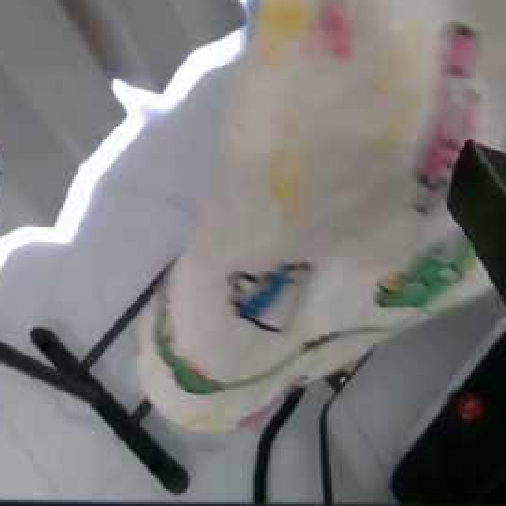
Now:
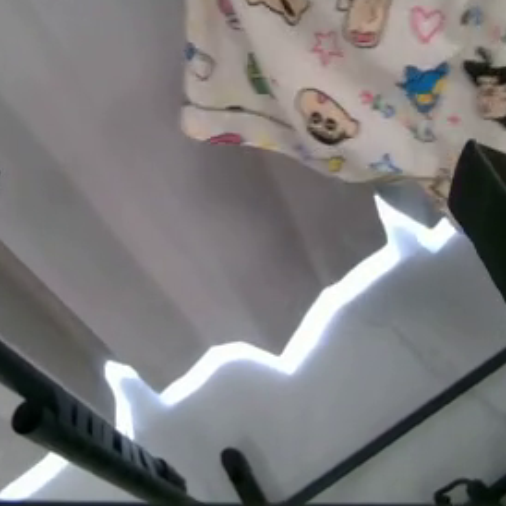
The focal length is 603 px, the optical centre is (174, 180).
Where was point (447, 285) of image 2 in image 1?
[183, 136]
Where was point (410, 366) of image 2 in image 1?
[164, 207]
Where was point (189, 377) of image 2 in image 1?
out of view
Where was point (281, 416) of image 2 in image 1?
[68, 280]
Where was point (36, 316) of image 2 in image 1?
out of view
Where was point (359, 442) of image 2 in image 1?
[133, 278]
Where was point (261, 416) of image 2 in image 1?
[51, 286]
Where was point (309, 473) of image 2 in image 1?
[98, 316]
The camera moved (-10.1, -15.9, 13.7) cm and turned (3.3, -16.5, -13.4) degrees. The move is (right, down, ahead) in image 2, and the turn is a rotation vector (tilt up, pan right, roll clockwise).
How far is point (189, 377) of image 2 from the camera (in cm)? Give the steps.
Match in image 1: out of view, so can't triangulate
Estimated depth: about 111.0 cm
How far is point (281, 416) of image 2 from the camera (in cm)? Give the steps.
Match in image 1: (68, 280)
Lens distortion: small
Without the rotation = (68, 280) rotated by (-3.3, 16.5, 13.4) degrees = (217, 307)
Parallax in y = 307 - 416 = -109 px
Pixels from centre = 307 - 180 = 127 px
Depth = (focal length * move down - pixels from centre * move ahead) / parallax = (603 * (-15.9) - 127 * 13.7) / (-109) = (-9587.7 - 1739.9) / (-109) = -11327.6 / (-109) = 103.9 cm
